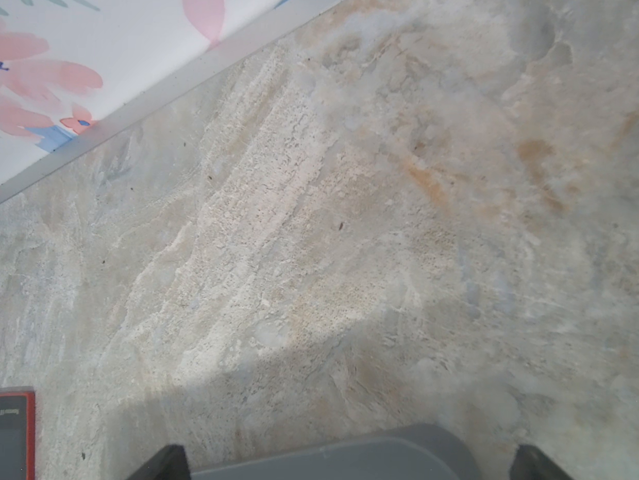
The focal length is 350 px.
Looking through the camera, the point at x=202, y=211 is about 23 centimeters away.
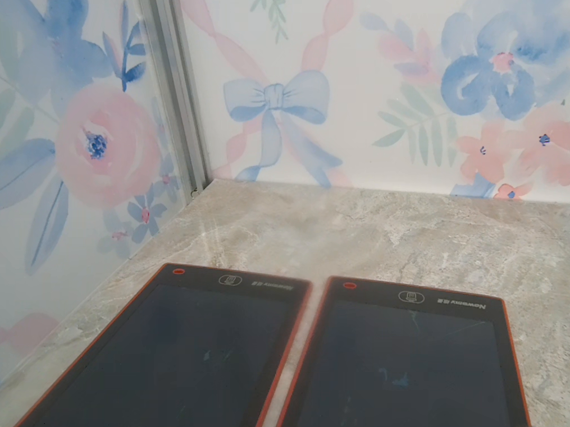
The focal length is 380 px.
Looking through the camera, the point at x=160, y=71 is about 50 centimeters away.
